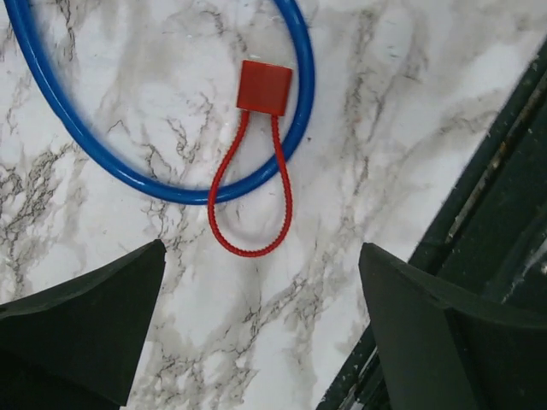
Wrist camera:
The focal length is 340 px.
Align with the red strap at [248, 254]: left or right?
left

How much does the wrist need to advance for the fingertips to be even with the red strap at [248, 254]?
57 millimetres

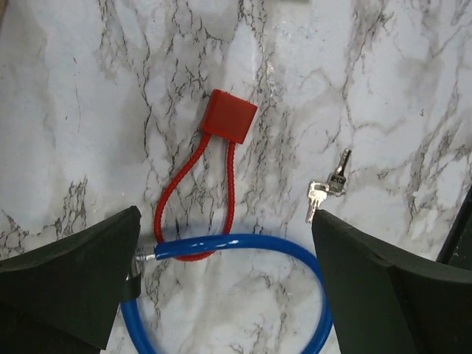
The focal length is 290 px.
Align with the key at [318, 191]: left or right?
right

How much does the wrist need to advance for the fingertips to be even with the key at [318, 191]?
81 millimetres

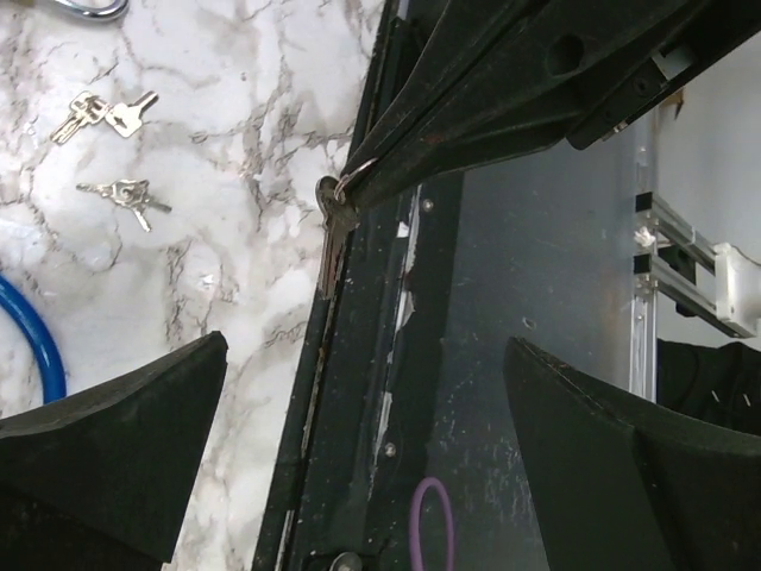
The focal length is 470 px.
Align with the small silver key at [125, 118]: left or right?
left

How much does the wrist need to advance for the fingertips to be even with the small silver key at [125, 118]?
214 millimetres

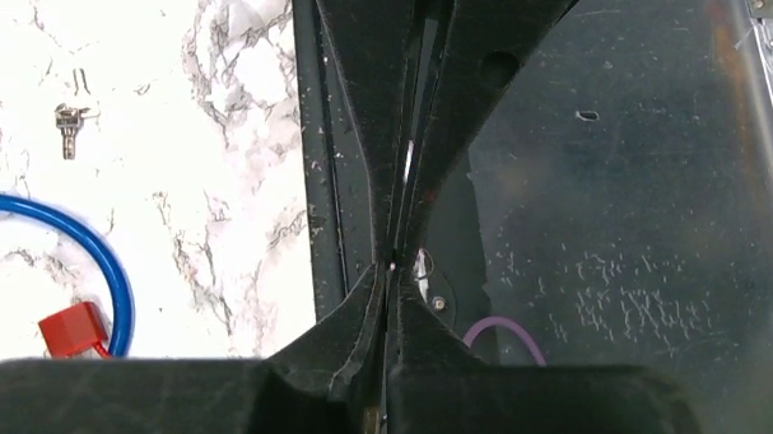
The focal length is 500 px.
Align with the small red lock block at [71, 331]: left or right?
left

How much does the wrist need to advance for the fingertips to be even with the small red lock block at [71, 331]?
77 millimetres

